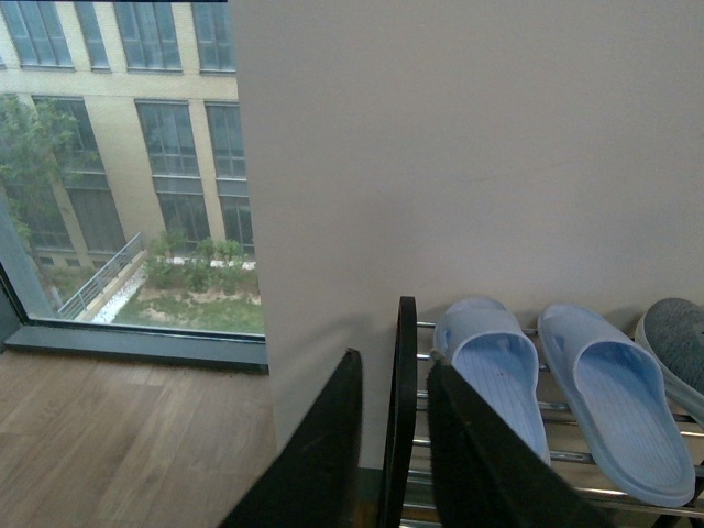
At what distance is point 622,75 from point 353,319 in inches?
15.84

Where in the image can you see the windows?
(172,141)

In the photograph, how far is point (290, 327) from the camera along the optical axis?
0.61 metres

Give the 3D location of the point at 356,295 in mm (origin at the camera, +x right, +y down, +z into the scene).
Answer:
(7, 33, 572)

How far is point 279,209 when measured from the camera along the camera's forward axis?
51.3 cm

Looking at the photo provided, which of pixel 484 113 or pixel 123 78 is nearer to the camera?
pixel 484 113

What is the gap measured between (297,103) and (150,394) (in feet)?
2.94

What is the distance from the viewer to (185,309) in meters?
1.16

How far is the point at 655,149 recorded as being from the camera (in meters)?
0.46

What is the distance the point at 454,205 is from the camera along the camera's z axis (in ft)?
1.64

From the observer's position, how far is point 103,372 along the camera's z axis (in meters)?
1.12

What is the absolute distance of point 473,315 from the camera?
47.9 centimetres

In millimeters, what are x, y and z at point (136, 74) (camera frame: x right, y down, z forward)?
(-390, -356, 791)

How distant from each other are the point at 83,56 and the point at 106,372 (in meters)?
0.75

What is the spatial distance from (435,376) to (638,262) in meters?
0.56

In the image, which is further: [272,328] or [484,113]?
[272,328]

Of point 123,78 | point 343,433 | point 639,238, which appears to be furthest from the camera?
point 123,78

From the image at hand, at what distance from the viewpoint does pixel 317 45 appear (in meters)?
0.42
